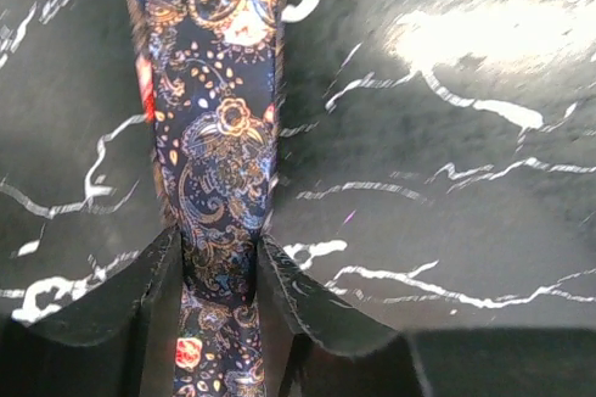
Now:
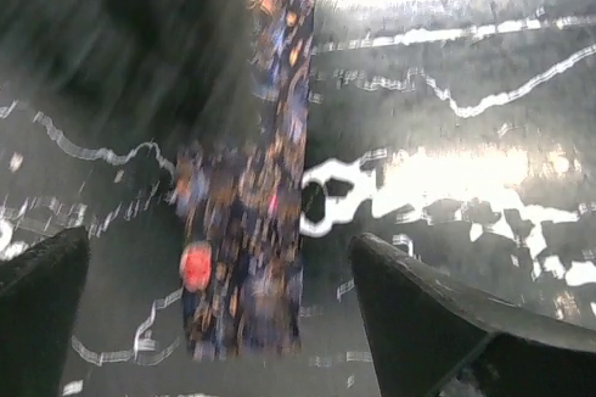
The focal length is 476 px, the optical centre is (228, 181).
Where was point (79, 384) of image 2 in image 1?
[34, 244]
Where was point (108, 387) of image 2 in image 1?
[69, 247]
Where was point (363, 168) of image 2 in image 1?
out of view
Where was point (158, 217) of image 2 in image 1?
[85, 16]
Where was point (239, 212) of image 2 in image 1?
moved
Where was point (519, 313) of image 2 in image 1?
on the gripper
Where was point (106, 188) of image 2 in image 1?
out of view
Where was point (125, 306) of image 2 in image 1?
[67, 144]
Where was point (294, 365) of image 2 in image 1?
[281, 202]
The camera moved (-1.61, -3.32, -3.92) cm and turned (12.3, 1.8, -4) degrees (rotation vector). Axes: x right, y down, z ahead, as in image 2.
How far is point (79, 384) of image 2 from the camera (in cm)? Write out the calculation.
Match in image 1: (34, 244)
Lens distortion: small
Corrected for the turn = (34, 244) rotated by (-12.3, -1.8, 4) degrees = (-2, 339)
Shift in x = -2 - 79 = -81 px
Pixels from centre = -2 - 228 = -230 px
Depth = (focal length · move right - pixels from centre · move ahead) / shift = (476 · (-1.61) - (-230) · (-3.92)) / (-81) = (-766.36 - 901.6) / (-81) = -1667.96 / (-81) = 20.6 cm
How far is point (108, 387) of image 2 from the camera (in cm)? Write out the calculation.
Match in image 1: (69, 247)
Lens distortion: small
Corrected for the turn = (69, 247) rotated by (-12.3, -1.8, 4) degrees = (35, 345)
Shift in x = 35 - 108 = -73 px
Pixels from centre = 35 - 228 = -193 px
Depth = (focal length · move right - pixels from centre · move ahead) / shift = (476 · (-1.61) - (-193) · (-3.92)) / (-73) = (-766.36 - 756.56) / (-73) = -1522.92 / (-73) = 20.9 cm
